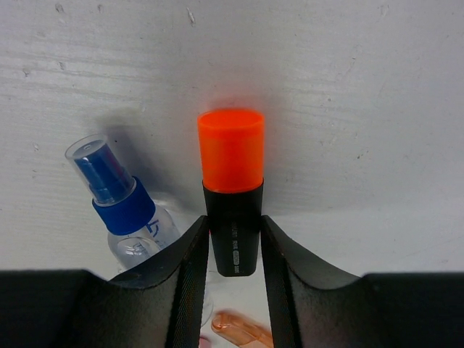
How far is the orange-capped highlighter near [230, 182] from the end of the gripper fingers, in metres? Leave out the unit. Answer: 0.034
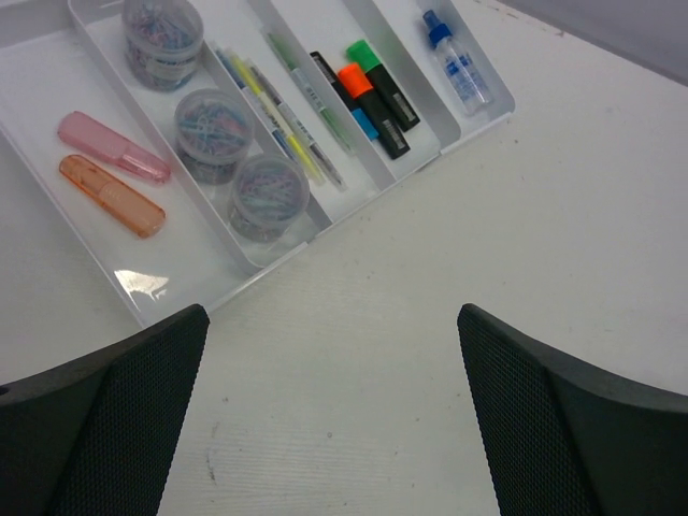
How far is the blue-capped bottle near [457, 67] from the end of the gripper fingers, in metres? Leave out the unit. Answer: 0.436
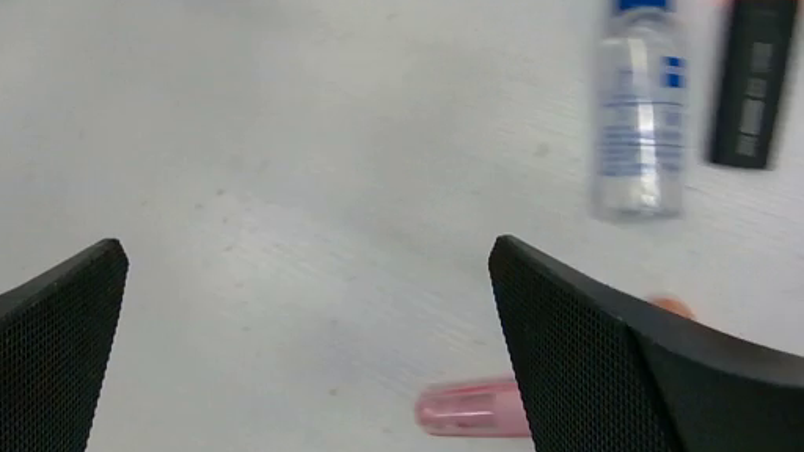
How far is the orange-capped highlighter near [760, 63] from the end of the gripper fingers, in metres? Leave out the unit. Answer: 0.227
